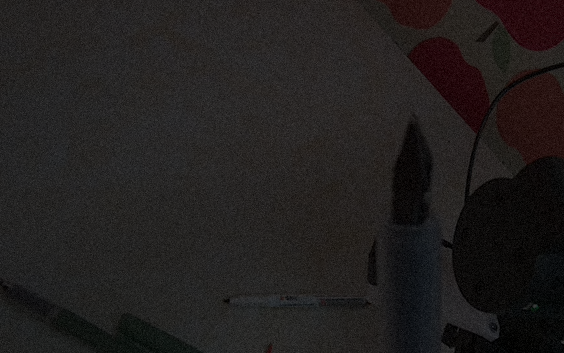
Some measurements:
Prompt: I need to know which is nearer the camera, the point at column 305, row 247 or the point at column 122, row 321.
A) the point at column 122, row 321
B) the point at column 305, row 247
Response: A

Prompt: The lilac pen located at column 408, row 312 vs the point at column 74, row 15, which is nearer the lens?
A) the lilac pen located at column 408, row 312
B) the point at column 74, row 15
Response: A

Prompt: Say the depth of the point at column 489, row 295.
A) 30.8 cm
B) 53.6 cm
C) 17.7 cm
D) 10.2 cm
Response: C

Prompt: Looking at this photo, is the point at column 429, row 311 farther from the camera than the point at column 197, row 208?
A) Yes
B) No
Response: B

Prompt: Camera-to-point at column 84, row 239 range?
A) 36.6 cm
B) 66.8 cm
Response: A

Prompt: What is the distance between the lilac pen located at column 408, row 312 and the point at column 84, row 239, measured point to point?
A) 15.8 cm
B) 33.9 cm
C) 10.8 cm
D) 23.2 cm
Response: B

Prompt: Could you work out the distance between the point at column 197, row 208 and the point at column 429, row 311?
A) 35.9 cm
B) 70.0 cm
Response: A

